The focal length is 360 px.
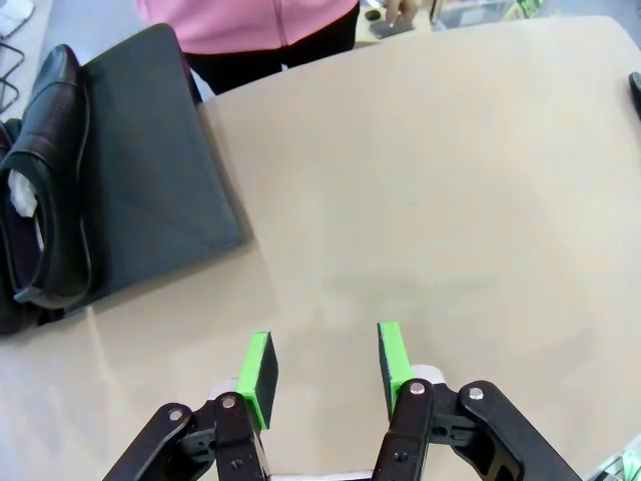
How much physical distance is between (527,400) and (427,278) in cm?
17.5

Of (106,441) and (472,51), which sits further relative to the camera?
(472,51)

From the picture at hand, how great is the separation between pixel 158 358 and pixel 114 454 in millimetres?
146

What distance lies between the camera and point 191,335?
35.6 centimetres

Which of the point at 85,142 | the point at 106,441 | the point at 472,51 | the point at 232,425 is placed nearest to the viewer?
the point at 232,425

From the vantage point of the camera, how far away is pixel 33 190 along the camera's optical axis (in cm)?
25.3

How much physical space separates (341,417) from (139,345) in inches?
9.03

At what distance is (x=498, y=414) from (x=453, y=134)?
1.175 ft

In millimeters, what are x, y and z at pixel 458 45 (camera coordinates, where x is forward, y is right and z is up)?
(408, 180, 265)

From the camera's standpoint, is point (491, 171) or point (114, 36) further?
point (114, 36)

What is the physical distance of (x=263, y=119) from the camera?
402 mm

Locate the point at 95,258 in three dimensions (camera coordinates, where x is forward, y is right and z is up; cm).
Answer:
(30.8, -22.2, -1.2)

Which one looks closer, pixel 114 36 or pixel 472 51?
pixel 472 51

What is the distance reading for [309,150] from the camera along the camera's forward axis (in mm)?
389

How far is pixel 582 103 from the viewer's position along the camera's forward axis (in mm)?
381

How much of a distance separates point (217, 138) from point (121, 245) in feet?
0.553

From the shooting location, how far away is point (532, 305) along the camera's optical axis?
0.337 metres

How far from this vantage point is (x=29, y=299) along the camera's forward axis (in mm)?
222

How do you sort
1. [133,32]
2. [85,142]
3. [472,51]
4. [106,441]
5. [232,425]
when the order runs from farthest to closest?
[133,32]
[472,51]
[106,441]
[85,142]
[232,425]

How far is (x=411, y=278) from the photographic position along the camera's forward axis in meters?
0.353

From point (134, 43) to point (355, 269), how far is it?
331 mm

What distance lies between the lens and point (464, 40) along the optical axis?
40.9 centimetres

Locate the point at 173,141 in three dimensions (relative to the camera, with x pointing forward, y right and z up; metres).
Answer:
(0.307, -0.137, 0.096)
